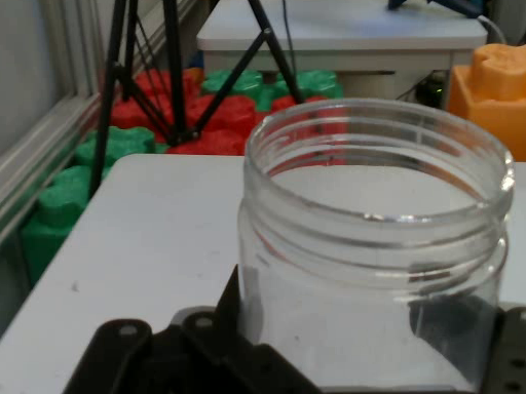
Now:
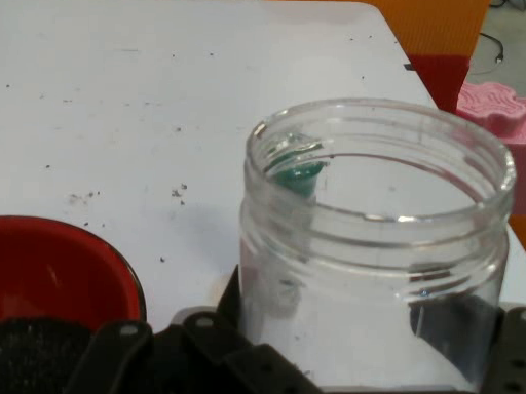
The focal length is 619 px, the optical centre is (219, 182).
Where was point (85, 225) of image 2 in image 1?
out of view
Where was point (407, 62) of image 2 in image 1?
out of view
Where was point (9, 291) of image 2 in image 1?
out of view
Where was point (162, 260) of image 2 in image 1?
out of view
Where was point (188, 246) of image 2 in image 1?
out of view
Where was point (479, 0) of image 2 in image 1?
out of view
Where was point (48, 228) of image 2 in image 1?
out of view
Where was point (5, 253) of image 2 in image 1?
out of view
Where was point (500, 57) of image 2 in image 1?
out of view
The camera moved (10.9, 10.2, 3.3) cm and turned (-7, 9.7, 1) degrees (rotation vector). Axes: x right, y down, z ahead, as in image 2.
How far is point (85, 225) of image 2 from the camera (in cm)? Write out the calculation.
Match in image 1: out of view, so can't triangulate
Depth: about 42.6 cm
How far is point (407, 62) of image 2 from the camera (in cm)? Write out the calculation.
Match in image 1: out of view, so can't triangulate
Depth: about 65.0 cm
